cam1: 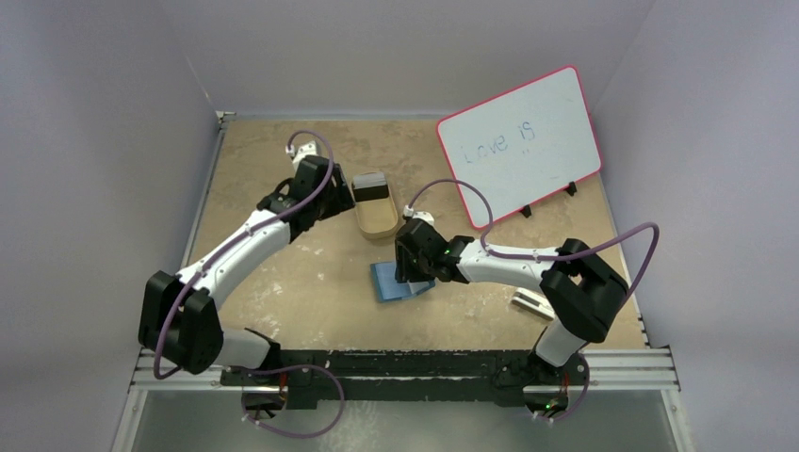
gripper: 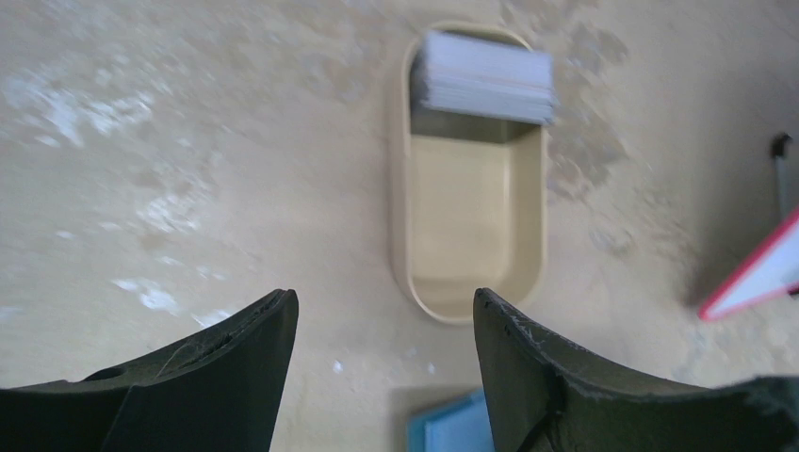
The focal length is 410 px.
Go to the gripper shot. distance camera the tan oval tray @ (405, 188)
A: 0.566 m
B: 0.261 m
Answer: B: 0.261 m
